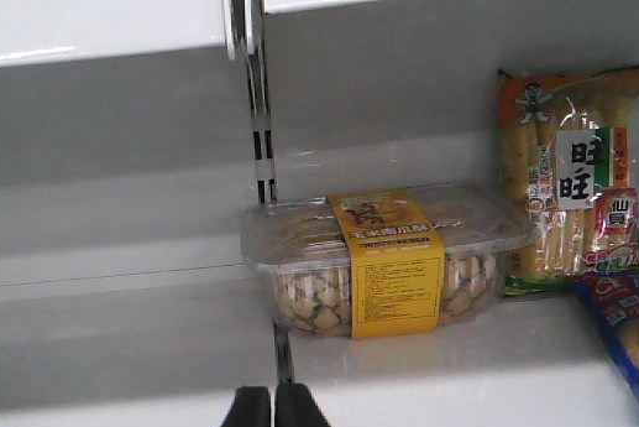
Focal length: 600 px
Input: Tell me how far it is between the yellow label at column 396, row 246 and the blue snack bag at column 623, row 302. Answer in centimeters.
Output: 18.8 centimetres
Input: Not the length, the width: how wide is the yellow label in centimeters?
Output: 7.2 centimetres
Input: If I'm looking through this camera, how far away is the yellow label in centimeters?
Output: 47.6 centimetres
